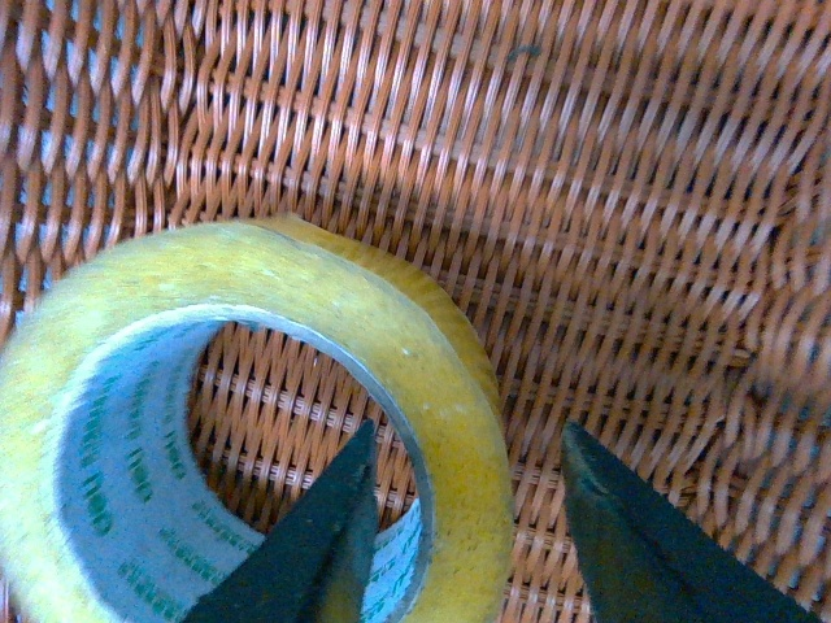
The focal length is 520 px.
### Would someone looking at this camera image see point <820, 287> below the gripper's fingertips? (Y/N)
N.

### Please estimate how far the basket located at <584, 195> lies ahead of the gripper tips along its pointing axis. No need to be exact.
Close to 3 inches.

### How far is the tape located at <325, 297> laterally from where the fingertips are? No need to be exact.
Just about 1 inch to the left.

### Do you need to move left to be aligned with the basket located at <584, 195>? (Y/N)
N

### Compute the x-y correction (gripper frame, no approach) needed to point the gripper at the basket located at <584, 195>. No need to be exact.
Move 2 inches right and 1 inch up.

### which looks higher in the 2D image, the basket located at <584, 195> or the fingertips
The basket located at <584, 195> is higher in the 2D image.

